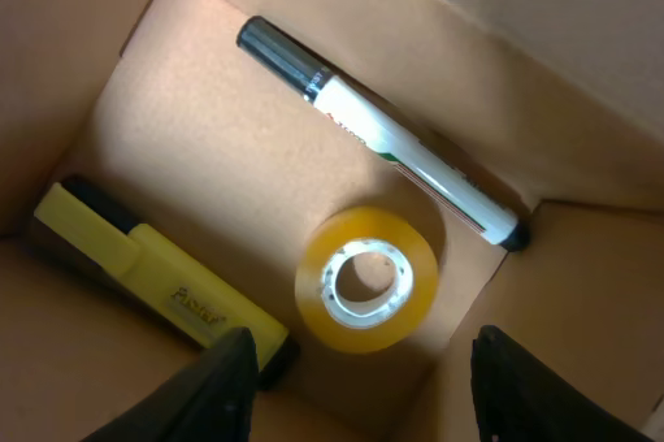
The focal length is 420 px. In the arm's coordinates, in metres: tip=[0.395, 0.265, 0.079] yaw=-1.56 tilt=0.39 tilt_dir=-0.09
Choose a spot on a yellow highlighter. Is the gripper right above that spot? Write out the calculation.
Yellow highlighter: pixel (148, 265)
Going straight down, the gripper lands at: (355, 280)
Error right in the image ≈ -0.082 m
Error up in the image ≈ 0.008 m
Image right, in the arm's axes = (cos(yaw), sin(yaw)) = (cos(-1.56), sin(-1.56)) = (0.011, -1.000)
Image up, in the arm's axes = (-sin(yaw), cos(yaw)) = (1.000, 0.011)
Move = error right · image right + error up · image up = -0.082 · (0.011, -1.000) + 0.008 · (1.000, 0.011) = (0.007, 0.082) m
Target = tip + move = (0.395, 0.265) + (0.007, 0.082) = (0.402, 0.347) m
Distance to move = √(0.007² + 0.082²) = 0.082 m
Lined up (within 0.02 m)? 0.082 ≥ 0.02, so no
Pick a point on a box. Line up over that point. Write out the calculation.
Box: pixel (564, 115)
Going straight down, the gripper lands at: (355, 280)
Error right in the image ≈ 0.047 m
Error up in the image ≈ 0.057 m
Image right, in the arm's axes = (cos(yaw), sin(yaw)) = (cos(-1.56), sin(-1.56)) = (0.011, -1.000)
Image up, in the arm's axes = (-sin(yaw), cos(yaw)) = (1.000, 0.011)
Move = error right · image right + error up · image up = 0.047 · (0.011, -1.000) + 0.057 · (1.000, 0.011) = (0.058, -0.046) m
Target = tip + move = (0.395, 0.265) + (0.058, -0.046) = (0.453, 0.219) m
Distance to move = √(0.058² + (-0.046)²) = 0.074 m
Already lined up (within 0.02 m)? 0.074 ≥ 0.02, so no
